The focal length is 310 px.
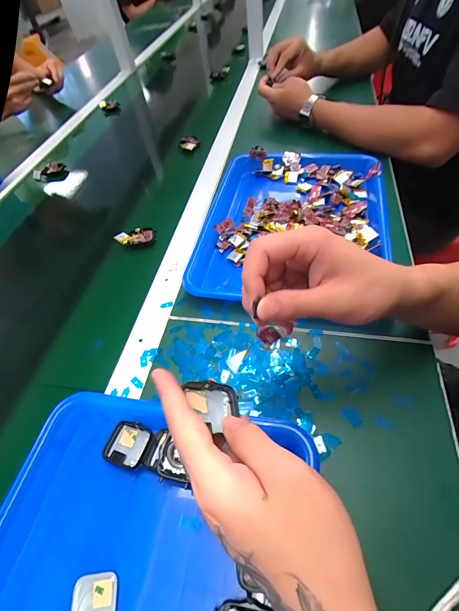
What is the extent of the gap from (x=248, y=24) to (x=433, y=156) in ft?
2.903

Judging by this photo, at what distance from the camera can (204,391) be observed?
0.228 m

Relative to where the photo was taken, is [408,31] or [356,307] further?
[408,31]

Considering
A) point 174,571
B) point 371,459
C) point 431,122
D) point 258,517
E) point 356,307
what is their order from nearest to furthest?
1. point 258,517
2. point 356,307
3. point 174,571
4. point 371,459
5. point 431,122

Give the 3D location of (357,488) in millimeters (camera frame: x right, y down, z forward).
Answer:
(109, 156, 267)

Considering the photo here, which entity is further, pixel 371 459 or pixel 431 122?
pixel 431 122

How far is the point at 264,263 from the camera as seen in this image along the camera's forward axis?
21.9 centimetres

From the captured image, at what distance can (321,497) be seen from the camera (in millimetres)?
149

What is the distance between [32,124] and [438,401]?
4.590ft

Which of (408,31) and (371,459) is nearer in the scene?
(371,459)

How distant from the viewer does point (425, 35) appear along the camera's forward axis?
0.536 metres

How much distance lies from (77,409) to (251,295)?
212 mm

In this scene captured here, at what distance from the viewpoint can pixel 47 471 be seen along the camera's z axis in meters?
0.280

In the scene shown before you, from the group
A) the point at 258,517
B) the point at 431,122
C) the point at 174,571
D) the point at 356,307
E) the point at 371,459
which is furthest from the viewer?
the point at 431,122

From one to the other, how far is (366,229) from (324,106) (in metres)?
0.312

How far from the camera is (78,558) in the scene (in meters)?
0.249

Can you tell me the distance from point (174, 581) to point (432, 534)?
201 mm

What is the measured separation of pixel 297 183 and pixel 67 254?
1054 mm

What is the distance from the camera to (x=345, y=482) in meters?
0.269

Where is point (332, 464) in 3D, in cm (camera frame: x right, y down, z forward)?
(9.1, 14.1, 27.7)

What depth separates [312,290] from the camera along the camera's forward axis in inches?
8.79

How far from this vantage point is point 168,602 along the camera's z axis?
0.228m

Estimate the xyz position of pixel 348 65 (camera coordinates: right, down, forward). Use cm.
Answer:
(26.7, -53.9, 70.2)
